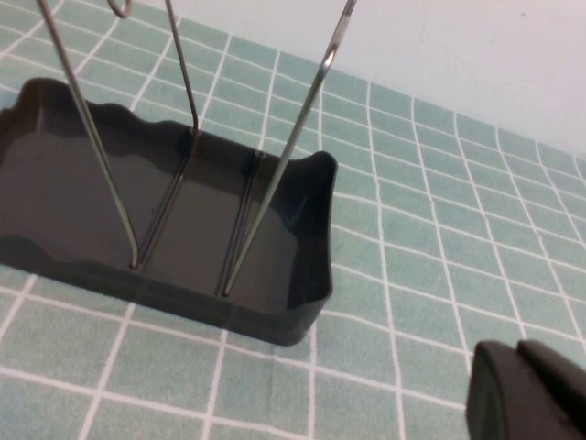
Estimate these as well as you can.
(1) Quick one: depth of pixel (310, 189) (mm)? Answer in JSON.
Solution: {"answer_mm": 388}
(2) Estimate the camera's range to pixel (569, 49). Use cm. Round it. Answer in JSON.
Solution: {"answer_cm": 55}
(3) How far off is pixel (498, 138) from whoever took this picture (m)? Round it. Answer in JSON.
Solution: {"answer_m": 0.59}
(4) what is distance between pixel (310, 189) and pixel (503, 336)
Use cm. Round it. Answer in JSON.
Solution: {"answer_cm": 16}
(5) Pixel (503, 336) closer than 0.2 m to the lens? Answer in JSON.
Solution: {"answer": false}
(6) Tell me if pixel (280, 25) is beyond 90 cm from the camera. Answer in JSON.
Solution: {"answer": false}
